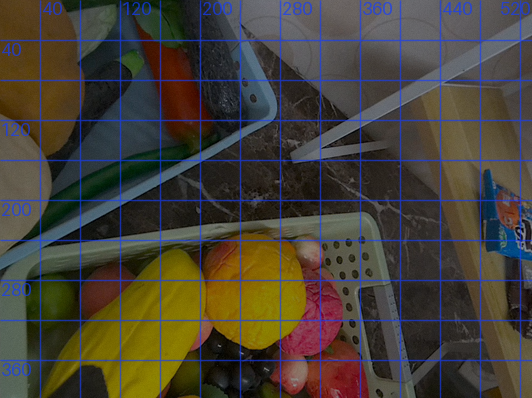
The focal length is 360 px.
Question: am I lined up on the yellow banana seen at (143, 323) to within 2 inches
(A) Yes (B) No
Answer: B

